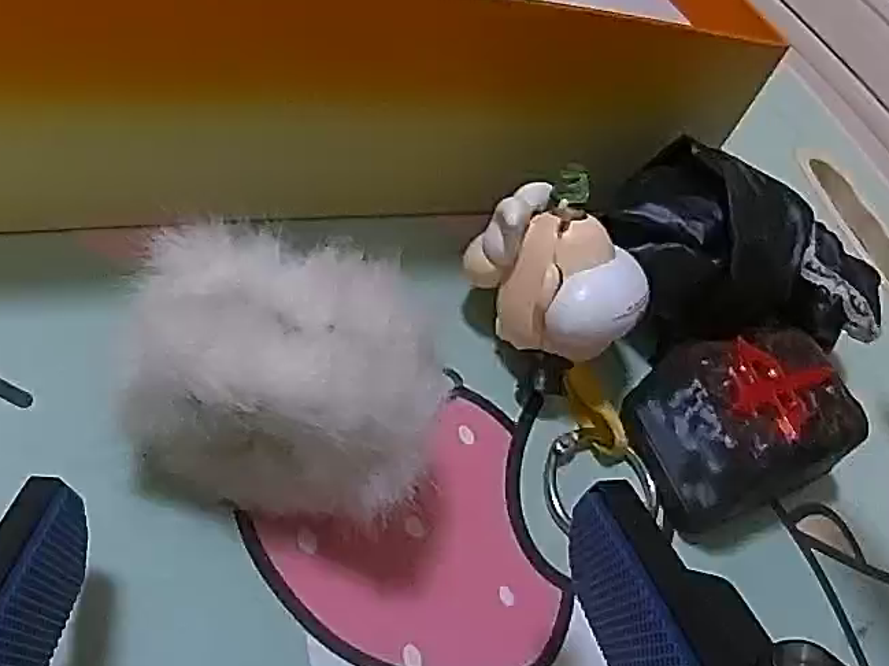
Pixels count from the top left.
In this image, is the white fluffy ball narrower than 10 centimeters? Format: JSON Answer: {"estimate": true}
Pick the nearer of the cartoon figure keychain and the white fluffy ball. Format: JSON Answer: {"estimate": "white fluffy ball"}
What is the depth value of the orange box in cm? No need to be exact. Format: JSON Answer: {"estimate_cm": 17}
